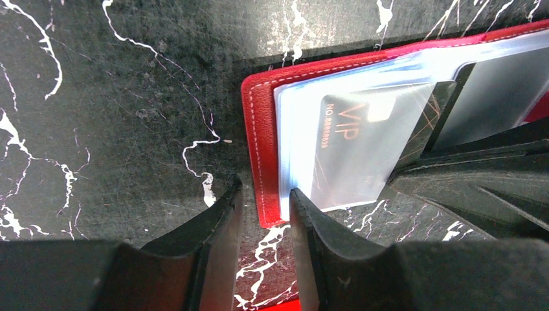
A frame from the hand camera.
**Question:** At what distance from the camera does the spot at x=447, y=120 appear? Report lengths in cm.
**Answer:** Around 13.5 cm

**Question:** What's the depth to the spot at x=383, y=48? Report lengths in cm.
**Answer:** Around 11.3 cm

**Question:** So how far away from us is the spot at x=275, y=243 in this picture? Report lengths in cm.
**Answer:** Around 19.8 cm

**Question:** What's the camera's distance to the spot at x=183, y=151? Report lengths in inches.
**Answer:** Around 4.8 in

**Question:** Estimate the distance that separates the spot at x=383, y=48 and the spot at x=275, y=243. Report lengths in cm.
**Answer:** Around 14.1 cm

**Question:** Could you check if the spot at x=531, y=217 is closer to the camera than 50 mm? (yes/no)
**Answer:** No

